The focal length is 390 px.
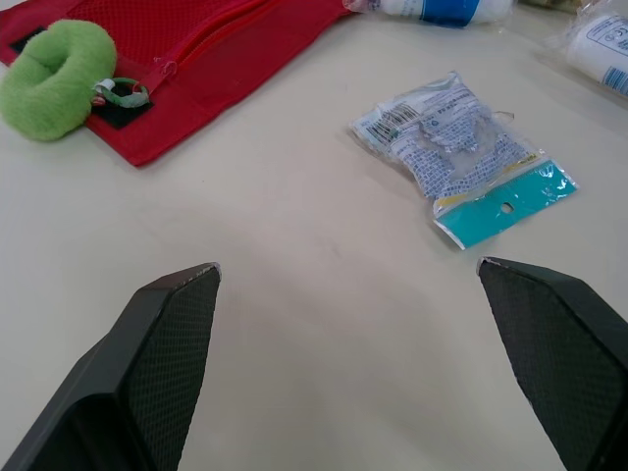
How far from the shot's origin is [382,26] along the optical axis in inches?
9.74

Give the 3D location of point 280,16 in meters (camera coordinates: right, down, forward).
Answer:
(-0.023, -0.141, 0.247)

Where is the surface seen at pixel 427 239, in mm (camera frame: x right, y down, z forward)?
(47, 2, 162)

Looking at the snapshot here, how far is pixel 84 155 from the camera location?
0.626 ft

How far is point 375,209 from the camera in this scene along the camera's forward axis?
0.561 ft

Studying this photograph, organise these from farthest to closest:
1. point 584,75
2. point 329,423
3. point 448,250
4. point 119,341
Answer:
point 584,75 → point 448,250 → point 329,423 → point 119,341

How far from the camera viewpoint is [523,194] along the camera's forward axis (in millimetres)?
172

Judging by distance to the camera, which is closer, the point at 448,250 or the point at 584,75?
the point at 448,250

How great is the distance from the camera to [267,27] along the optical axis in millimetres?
242

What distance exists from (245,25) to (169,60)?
0.185 feet

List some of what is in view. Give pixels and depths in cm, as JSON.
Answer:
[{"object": "teal-strip packet", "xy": [462, 158], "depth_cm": 18.0}]

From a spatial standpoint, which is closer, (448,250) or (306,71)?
(448,250)

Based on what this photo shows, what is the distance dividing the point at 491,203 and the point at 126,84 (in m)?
0.201

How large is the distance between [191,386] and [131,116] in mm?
170

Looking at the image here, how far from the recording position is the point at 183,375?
0.248 feet

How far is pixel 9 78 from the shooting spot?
0.640 feet

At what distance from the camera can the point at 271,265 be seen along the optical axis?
0.503ft

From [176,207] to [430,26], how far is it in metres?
0.198
